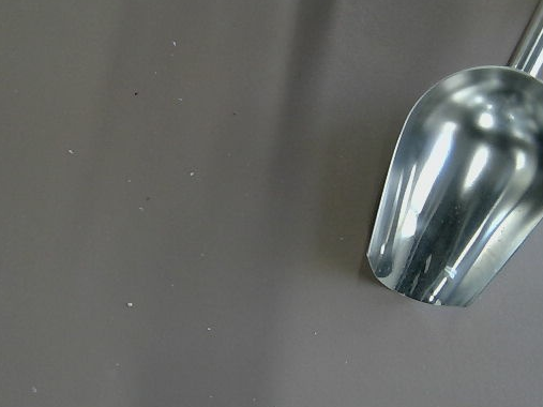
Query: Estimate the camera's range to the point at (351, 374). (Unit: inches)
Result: The depth is 12.5 in.
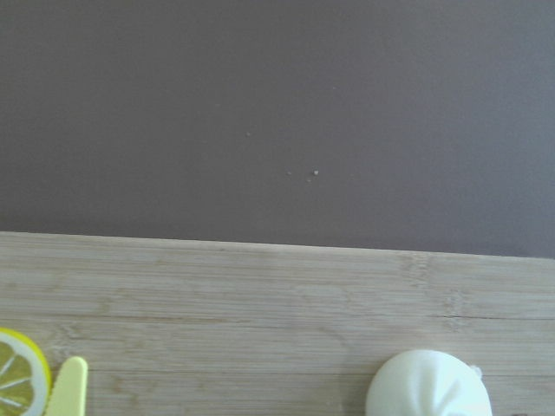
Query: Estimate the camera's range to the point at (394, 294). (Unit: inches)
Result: The depth is 8.4 in.
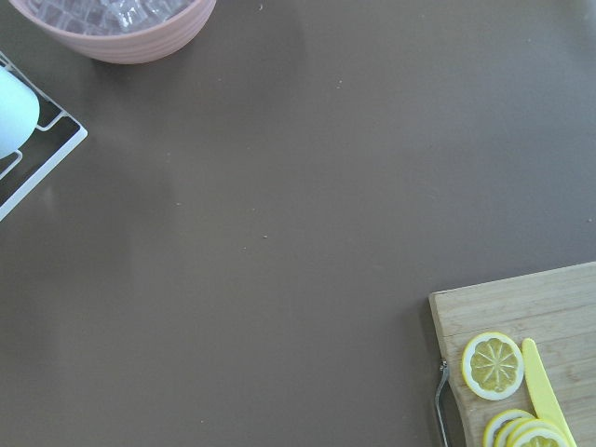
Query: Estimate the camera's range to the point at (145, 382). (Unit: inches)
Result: The depth is 15.1 in.
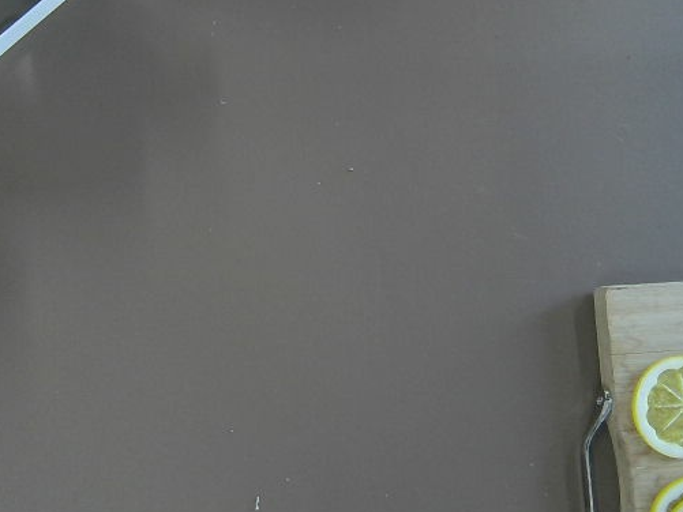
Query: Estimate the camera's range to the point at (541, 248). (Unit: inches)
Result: The depth is 15.8 in.
